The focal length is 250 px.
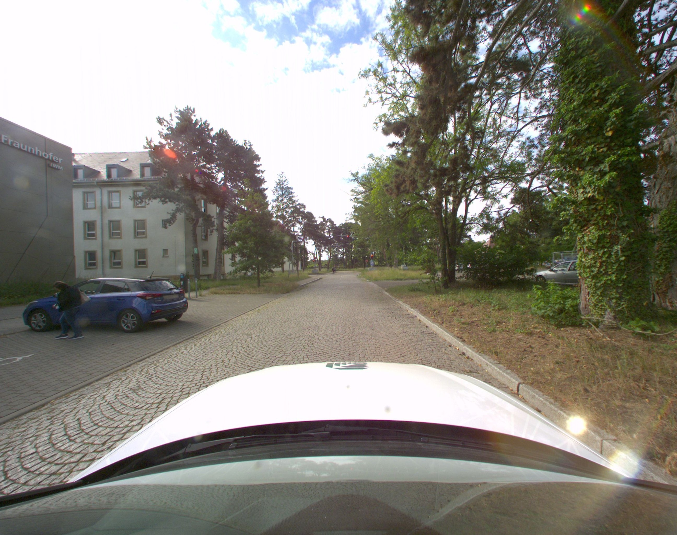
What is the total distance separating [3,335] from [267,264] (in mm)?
12421

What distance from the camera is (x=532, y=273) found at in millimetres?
12552

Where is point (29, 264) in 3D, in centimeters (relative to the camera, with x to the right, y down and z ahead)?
(-1870, -10, 1508)

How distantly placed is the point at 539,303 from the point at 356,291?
1095 centimetres

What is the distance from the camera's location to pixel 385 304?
1045cm

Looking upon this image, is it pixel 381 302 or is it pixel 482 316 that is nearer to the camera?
pixel 482 316

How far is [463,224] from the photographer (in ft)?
47.4

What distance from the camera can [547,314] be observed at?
15.8ft

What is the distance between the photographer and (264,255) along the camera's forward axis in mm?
18485

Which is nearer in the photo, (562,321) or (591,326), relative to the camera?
(591,326)

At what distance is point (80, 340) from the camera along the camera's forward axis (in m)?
6.08

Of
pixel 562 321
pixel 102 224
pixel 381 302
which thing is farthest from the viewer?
pixel 102 224

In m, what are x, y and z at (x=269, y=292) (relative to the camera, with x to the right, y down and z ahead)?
(-4.88, 1.74, 16.76)

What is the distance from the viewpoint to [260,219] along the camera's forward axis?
18.9 metres

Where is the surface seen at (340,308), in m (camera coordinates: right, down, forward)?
(-0.11, 1.54, 9.41)

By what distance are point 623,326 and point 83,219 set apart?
4362 cm

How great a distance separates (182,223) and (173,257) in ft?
13.2

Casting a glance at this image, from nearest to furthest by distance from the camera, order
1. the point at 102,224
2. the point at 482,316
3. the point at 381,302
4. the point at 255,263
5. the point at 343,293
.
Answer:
1. the point at 482,316
2. the point at 381,302
3. the point at 343,293
4. the point at 255,263
5. the point at 102,224

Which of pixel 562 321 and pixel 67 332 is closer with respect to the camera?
pixel 562 321

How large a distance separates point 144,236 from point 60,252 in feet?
45.1

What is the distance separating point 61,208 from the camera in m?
16.8

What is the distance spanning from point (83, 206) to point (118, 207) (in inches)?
166

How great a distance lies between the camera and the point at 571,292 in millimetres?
4725
